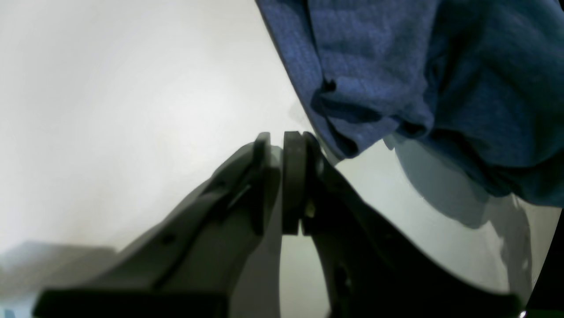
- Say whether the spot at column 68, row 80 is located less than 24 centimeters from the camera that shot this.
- Yes
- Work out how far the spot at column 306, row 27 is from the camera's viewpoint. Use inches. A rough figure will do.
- 6 inches or so.
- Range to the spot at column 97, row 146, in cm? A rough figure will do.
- Approximately 10 centimeters.
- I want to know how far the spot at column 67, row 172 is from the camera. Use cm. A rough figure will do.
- I'd say 10 centimeters.
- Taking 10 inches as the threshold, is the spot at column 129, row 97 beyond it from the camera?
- No
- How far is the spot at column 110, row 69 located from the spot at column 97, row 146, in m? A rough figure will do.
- Somewhere around 0.04 meters.
